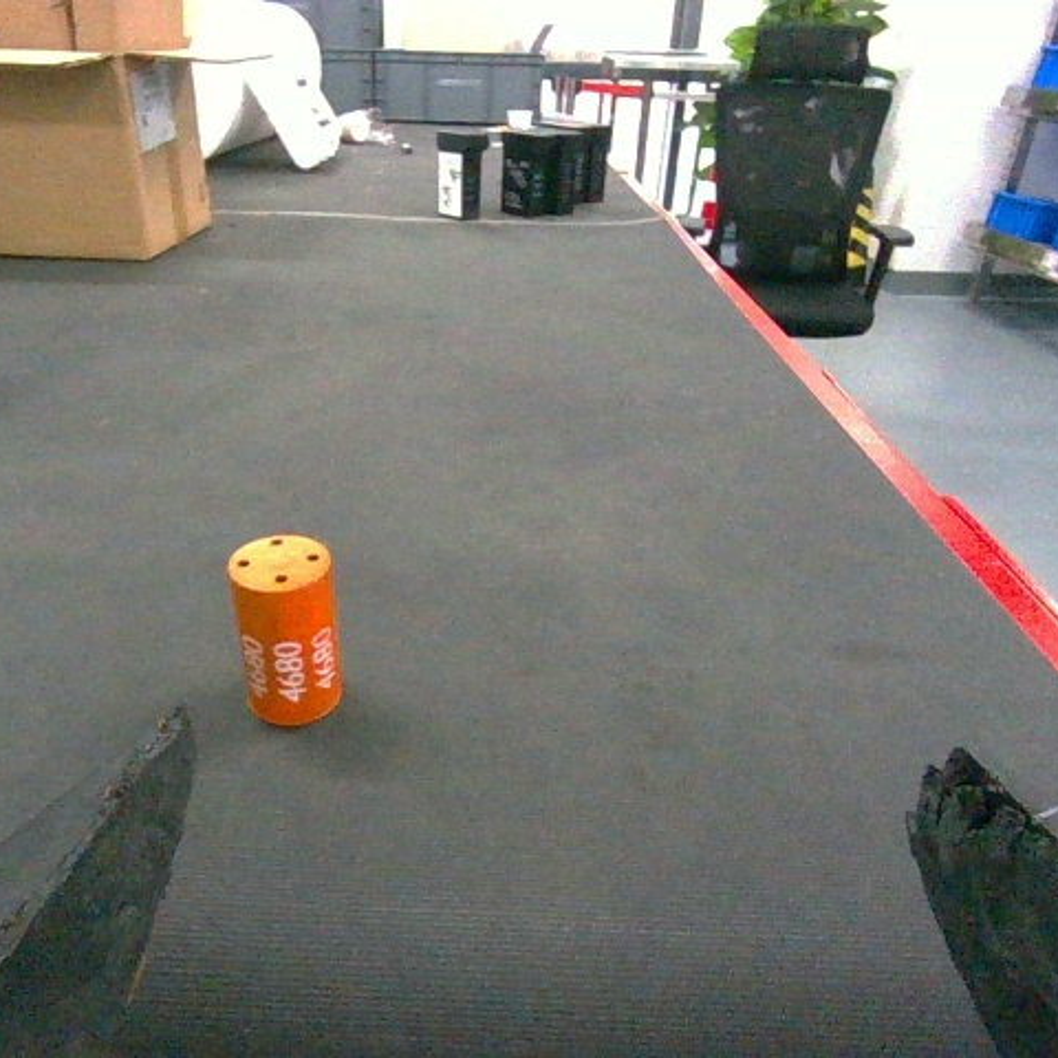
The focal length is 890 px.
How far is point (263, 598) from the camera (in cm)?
37.7
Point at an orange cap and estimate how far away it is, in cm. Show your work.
Pixel: (281, 574)
Edges: (276, 536), (297, 724)
Apparent size = √((297 - 276)² + (724 - 536)²) = 189 px
Physical size ≈ 8.9 cm
Depth = focal length · physical size / apparent size = 890 · 8.9 / 189 = 41.9 cm
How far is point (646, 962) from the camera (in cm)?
32.8
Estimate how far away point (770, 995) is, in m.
0.320
